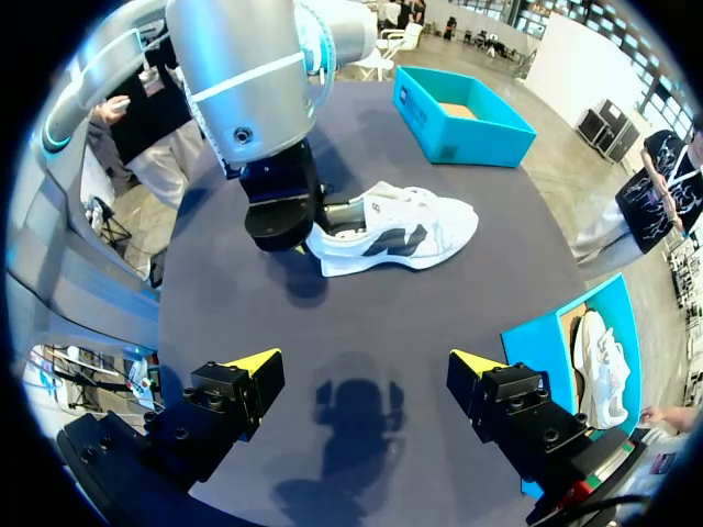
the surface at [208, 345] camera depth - 315 millimetres
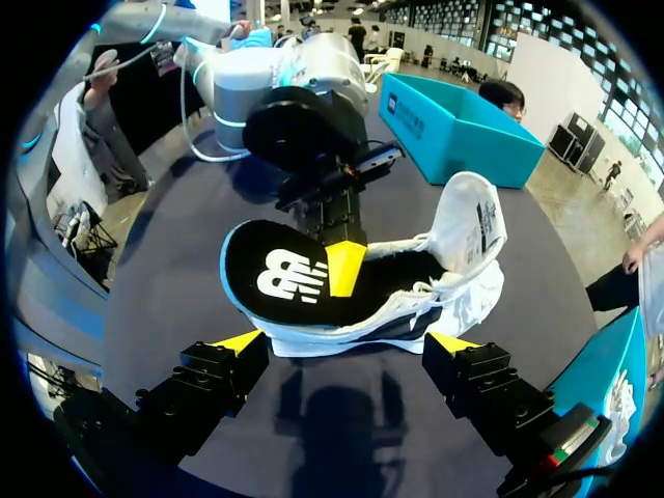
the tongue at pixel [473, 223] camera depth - 126 millimetres
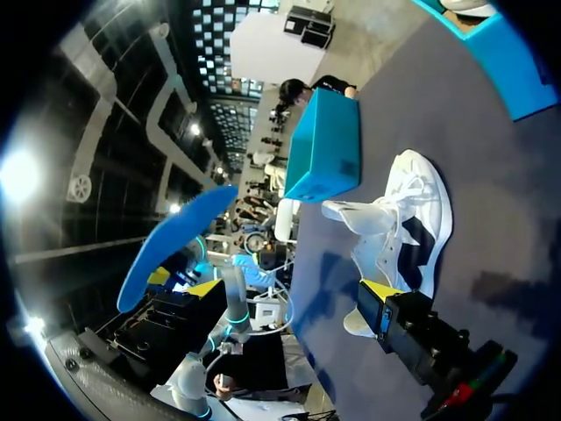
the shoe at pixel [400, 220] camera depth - 198 millimetres
